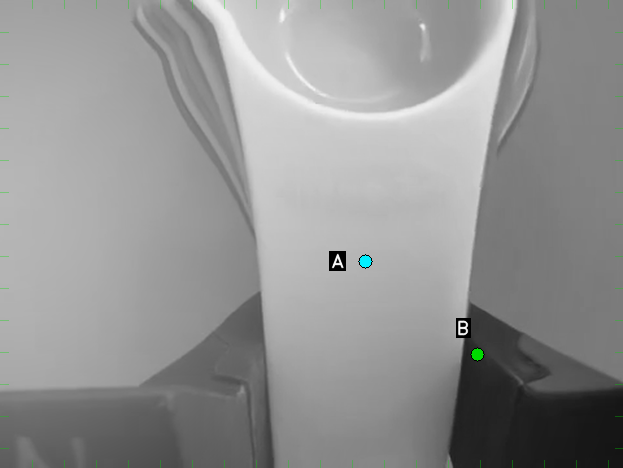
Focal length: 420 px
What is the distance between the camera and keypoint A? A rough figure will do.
7 centimetres

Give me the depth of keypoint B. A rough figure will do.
7 centimetres

